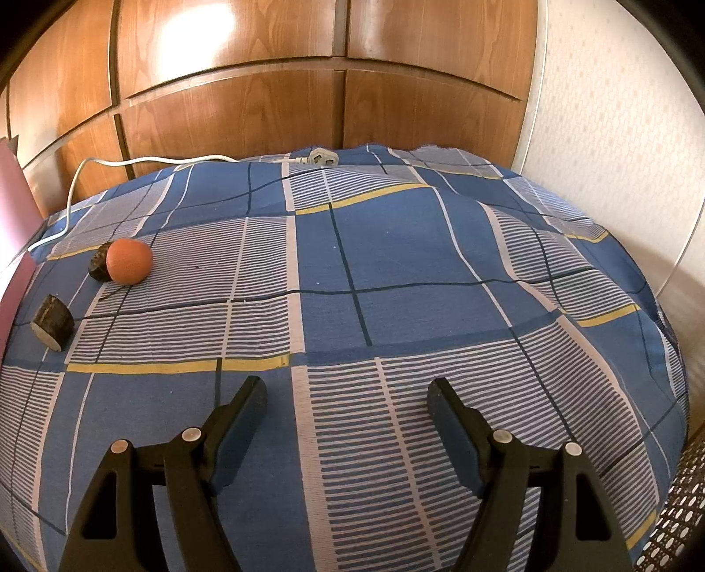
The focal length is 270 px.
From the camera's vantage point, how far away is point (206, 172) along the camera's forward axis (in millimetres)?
279

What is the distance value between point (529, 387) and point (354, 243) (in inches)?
6.24

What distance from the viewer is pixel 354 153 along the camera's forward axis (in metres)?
0.374

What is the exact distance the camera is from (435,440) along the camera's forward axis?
10.4cm

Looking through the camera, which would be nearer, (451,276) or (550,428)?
(550,428)

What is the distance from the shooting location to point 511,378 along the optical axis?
12.7cm

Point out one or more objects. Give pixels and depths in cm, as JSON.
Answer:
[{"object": "plug", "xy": [318, 158], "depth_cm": 29.8}, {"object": "small orange", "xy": [128, 261], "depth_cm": 14.9}, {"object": "blue checked cloth", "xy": [396, 273], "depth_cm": 18.3}]

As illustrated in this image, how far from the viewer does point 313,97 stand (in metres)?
0.334

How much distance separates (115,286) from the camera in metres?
0.163

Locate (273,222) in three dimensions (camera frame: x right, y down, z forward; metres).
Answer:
(-0.064, -0.075, 0.225)

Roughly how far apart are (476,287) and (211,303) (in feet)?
0.590

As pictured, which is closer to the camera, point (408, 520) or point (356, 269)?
point (408, 520)

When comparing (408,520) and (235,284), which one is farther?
(235,284)

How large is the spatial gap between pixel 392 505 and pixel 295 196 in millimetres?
254

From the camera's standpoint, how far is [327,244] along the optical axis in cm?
20.2

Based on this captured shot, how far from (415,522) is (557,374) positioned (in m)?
0.118

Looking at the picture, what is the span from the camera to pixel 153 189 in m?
0.285

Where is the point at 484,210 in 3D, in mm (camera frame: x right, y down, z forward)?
(121, -85, 205)
